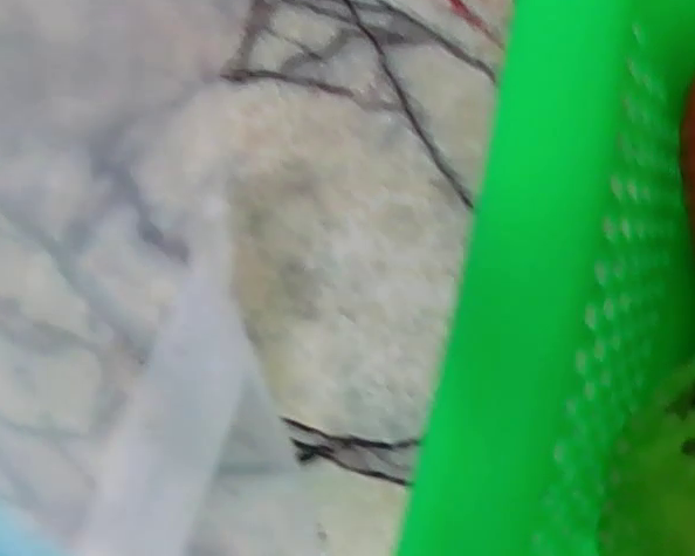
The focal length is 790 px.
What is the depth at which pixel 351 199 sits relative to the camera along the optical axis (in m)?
0.224

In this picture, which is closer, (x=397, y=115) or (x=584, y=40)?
(x=584, y=40)

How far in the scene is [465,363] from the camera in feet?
0.357

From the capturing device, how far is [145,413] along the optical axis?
0.233 meters

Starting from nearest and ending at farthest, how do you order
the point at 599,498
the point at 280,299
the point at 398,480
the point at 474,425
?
the point at 474,425, the point at 599,498, the point at 398,480, the point at 280,299

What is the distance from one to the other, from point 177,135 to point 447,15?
0.093 m

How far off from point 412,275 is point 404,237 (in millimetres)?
11

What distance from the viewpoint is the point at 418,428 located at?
0.206m

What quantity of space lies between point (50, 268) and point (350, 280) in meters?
0.108

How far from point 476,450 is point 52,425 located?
0.182 m

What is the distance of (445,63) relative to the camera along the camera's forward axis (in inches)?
8.76

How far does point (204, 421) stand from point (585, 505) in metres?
0.129

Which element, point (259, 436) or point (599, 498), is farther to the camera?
point (259, 436)

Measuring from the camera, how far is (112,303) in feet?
0.800

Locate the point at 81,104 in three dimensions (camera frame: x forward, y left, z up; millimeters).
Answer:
(264, 95, 62)

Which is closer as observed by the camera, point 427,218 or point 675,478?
point 675,478

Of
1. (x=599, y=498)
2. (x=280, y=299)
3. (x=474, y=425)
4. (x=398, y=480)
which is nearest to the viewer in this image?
(x=474, y=425)

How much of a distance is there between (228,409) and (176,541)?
44 mm

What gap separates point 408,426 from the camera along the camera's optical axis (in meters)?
0.207

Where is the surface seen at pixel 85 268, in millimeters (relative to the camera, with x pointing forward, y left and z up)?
(250, 86, 4)

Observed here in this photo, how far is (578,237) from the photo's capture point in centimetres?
11.2

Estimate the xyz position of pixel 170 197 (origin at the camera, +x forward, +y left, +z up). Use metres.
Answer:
(0.244, 0.056, 0.026)

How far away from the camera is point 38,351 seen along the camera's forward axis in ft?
0.825
